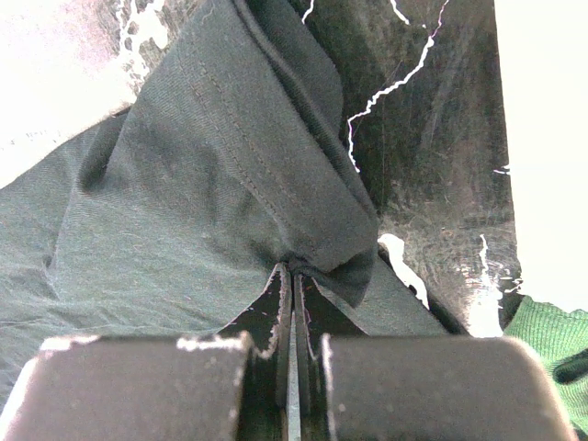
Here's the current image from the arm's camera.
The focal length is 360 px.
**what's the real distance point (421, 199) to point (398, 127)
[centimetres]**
2.8

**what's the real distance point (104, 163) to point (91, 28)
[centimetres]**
4.9

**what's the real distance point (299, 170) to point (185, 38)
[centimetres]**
5.1

